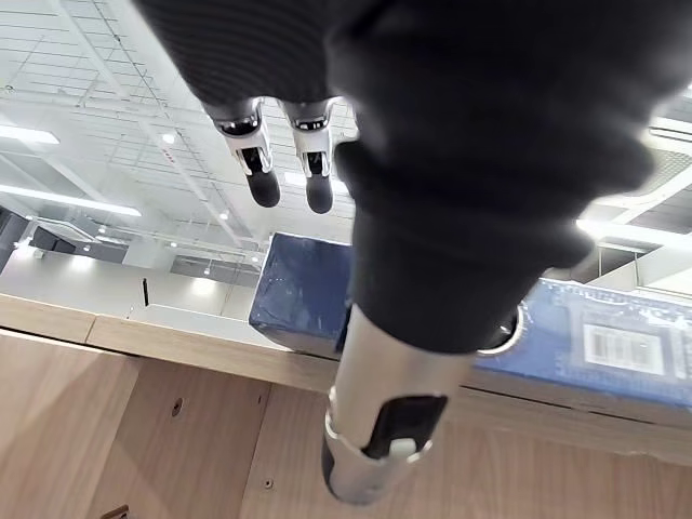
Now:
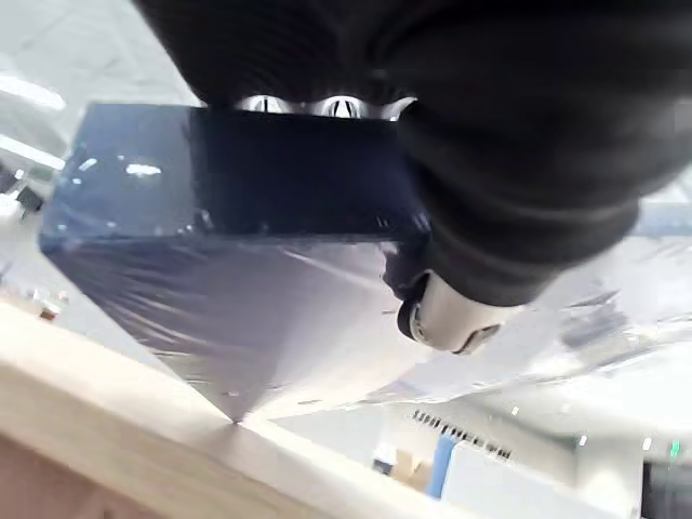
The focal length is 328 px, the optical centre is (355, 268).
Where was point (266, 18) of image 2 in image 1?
on the gripper
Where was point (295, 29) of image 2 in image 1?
on the gripper
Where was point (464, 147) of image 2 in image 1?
on the gripper
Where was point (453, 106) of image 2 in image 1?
on the gripper
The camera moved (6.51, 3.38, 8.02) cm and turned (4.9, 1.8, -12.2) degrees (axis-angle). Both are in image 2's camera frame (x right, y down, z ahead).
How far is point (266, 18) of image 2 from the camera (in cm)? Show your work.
In image 1: it moves with the camera, so can't triangulate
Depth by eye ≈ 5.3 cm
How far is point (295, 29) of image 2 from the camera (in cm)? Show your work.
In image 1: it moves with the camera, so can't triangulate
Depth by eye ≈ 5.3 cm
